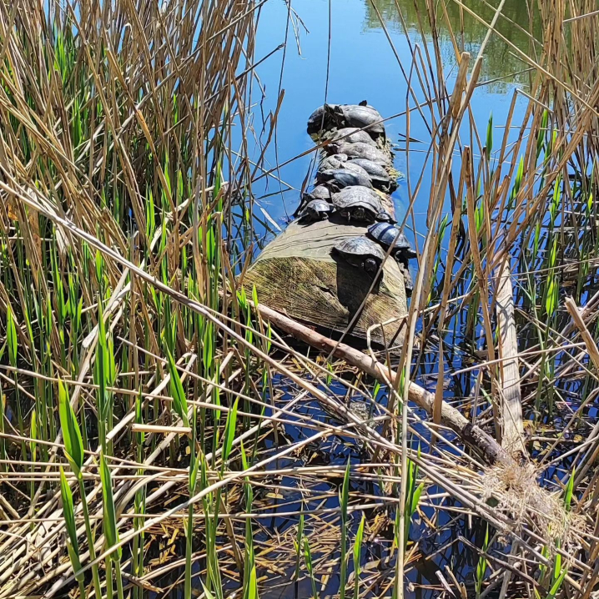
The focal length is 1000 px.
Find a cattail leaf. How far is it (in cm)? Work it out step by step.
Pixel: (70, 524)
Endpoints: (61, 466), (78, 580)
Size in the image = sqrt((78 - 61)**2 + (580 - 466)**2) = 115 px
Actual size ~ 27.3 cm
Depth = focal length * actual size / size in the image = 1000 * 27.3 / 115 = 237.4 cm
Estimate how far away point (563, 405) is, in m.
3.450
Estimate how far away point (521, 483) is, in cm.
260.8
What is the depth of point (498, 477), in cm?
265.8
